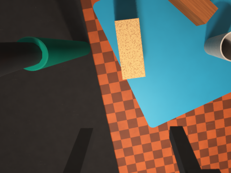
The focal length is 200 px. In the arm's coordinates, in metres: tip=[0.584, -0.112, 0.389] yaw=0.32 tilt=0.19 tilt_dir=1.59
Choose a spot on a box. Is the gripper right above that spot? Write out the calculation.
Box: pixel (130, 48)
Where the gripper would land: (123, 73)
Gap right in the picture ≈ 0.018 m
Gap up in the picture ≈ 0.073 m
Picture right, in the arm's axes = (cos(yaw), sin(yaw)) = (cos(0.32), sin(0.32)) = (0.949, 0.315)
Picture up, in the arm's axes = (-sin(yaw), cos(yaw)) = (-0.315, 0.949)
Move = gap right * picture right + gap up * picture up = 0.018 * (0.949, 0.315) + 0.073 * (-0.315, 0.949) = (-0.006, 0.075) m
New position = tip + move = (0.584, -0.112) + (-0.006, 0.075) = (0.578, -0.037) m
Distance to move = sqrt((-0.006)^2 + 0.075^2) = 0.075 m
Lined up (within 0.02 m)? 0.075 >= 0.02, so no
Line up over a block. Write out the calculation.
Block: pixel (196, 10)
Where the gripper would land: (123, 73)
Gap right in the picture ≈ 0.184 m
Gap up in the picture ≈ 0.162 m
Picture right, in the arm's axes = (cos(yaw), sin(yaw)) = (cos(0.32), sin(0.32)) = (0.949, 0.315)
Picture up, in the arm's axes = (-sin(yaw), cos(yaw)) = (-0.315, 0.949)
Move = gap right * picture right + gap up * picture up = 0.184 * (0.949, 0.315) + 0.162 * (-0.315, 0.949) = (0.124, 0.212) m
New position = tip + move = (0.584, -0.112) + (0.124, 0.212) = (0.708, 0.100) m
Distance to move = sqrt(0.124^2 + 0.212^2) = 0.246 m
Lined up before moving (within 0.02 m)? 0.246 >= 0.02, so no
